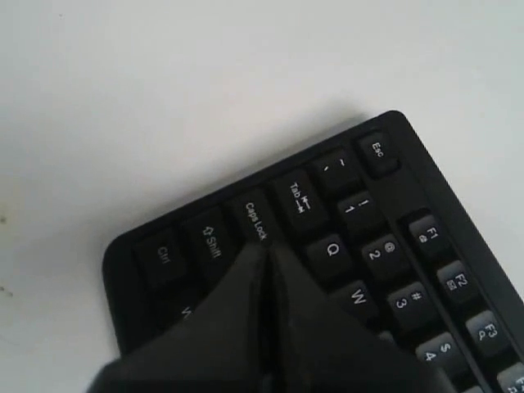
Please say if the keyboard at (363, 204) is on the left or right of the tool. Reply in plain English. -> Right, I think.
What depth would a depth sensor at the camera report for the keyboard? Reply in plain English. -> Depth: 15.9 cm.
